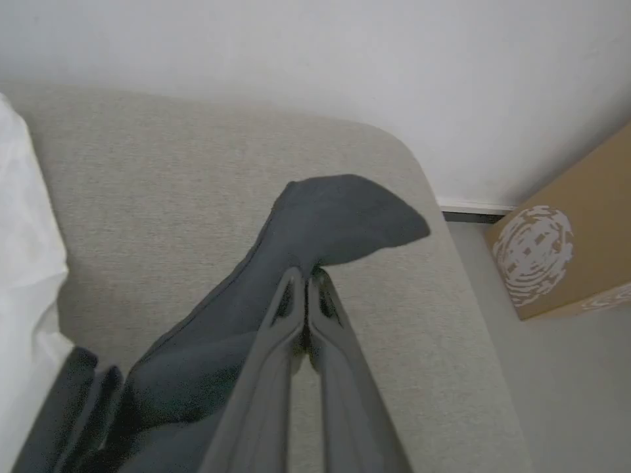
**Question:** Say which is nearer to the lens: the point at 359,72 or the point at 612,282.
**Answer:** The point at 359,72, I think.

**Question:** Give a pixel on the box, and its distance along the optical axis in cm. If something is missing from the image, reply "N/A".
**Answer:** 624,217, 60.3 centimetres

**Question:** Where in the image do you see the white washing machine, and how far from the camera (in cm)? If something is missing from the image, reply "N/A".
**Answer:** N/A

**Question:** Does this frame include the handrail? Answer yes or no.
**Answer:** no

